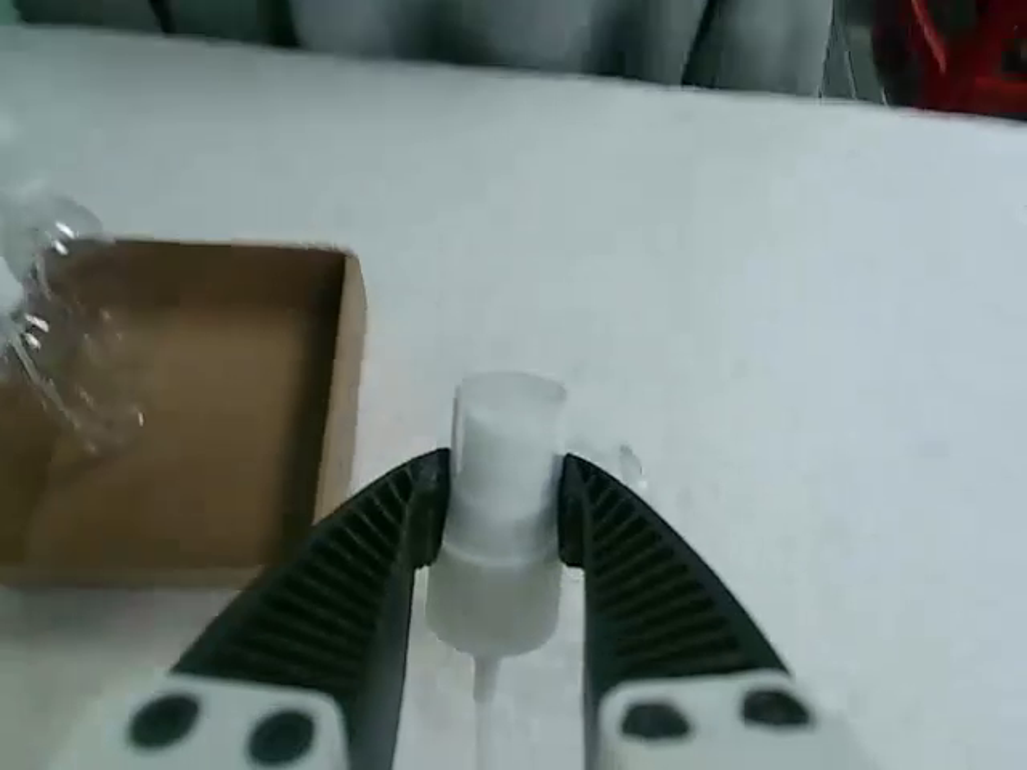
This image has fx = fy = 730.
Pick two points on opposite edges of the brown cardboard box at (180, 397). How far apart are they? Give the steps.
Real size ≈ 16.5 cm
Endpoints: (176, 584), (185, 244)
Size in the image = √((185 - 176)² + (584 - 244)²) = 340 px
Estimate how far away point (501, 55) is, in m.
0.511
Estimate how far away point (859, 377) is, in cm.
40.9
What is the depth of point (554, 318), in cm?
41.9
